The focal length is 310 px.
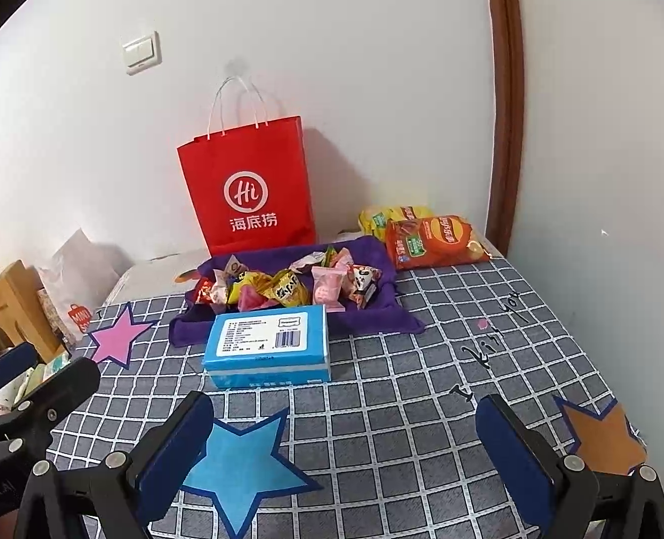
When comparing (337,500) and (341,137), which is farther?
(341,137)

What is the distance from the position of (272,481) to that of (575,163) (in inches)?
27.35

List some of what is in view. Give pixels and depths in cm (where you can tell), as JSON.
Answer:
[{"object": "tablecloth", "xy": [415, 366], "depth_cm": 36.9}, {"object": "red chip bag", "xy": [432, 243], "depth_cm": 54.4}, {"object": "orange star", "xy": [601, 437]}, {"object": "red paper bag", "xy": [249, 191], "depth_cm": 55.1}, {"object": "purple cloth", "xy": [380, 316], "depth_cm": 41.9}, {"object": "light blue box", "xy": [269, 346], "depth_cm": 35.0}]

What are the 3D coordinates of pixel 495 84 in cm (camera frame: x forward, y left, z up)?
(56.4, -37.5, 45.4)

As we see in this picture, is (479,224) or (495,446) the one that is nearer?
(495,446)

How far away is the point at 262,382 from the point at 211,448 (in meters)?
0.11

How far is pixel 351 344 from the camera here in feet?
1.37

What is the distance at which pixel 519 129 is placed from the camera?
572 mm

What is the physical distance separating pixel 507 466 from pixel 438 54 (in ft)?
2.41

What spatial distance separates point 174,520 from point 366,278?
0.42m

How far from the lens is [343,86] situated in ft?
1.87

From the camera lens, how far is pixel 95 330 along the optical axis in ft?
1.63

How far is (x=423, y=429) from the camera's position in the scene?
291 millimetres

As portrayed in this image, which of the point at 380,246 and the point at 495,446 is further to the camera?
the point at 380,246

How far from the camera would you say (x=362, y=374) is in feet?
1.22

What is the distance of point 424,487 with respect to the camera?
0.774 feet

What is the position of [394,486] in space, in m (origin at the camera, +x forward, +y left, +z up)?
(0.242, -0.060, -0.209)

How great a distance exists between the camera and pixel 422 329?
417 mm
